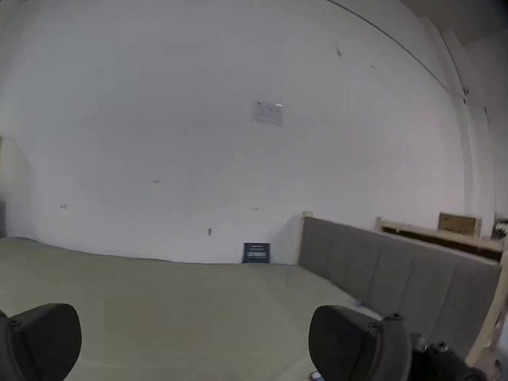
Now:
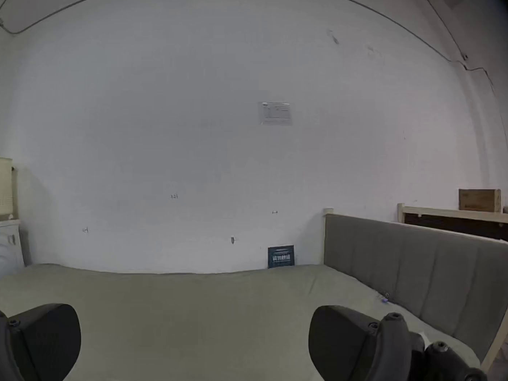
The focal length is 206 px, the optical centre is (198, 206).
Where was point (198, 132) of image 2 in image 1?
[189, 121]
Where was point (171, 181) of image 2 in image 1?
[155, 166]
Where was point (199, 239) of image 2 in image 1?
[177, 227]
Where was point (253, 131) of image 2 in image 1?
[242, 127]
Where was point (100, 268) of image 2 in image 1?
[74, 247]
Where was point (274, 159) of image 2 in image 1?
[260, 156]
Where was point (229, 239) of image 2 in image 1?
[205, 231]
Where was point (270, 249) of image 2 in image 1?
[246, 245]
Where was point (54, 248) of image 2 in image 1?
[30, 222]
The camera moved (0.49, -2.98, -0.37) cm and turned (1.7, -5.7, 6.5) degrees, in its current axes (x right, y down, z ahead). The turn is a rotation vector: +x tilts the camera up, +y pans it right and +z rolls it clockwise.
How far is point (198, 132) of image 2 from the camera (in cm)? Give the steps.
Match in image 1: (189, 121)
Lens distortion: small
Without the rotation = (189, 121) rotated by (-1.7, 5.7, -6.5) degrees = (200, 129)
Parallax in y = 129 − 132 = -3 px, too small to triangulate
Depth by eye ≈ 123.3 cm
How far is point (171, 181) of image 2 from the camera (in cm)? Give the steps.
Match in image 1: (155, 166)
Lens distortion: small
Without the rotation = (155, 166) rotated by (-1.7, 5.7, -6.5) degrees = (172, 177)
Parallax in y = 177 − 181 = -4 px, too small to triangulate
Depth by eye ≈ 124.9 cm
